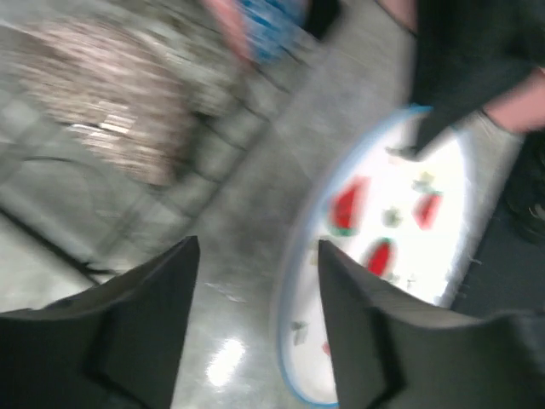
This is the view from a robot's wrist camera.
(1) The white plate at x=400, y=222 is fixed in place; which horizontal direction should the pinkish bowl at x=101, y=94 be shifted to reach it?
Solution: Right.
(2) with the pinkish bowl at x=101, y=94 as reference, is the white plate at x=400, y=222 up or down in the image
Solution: Down.
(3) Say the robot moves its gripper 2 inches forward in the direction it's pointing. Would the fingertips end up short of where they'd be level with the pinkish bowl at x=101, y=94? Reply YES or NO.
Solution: YES.
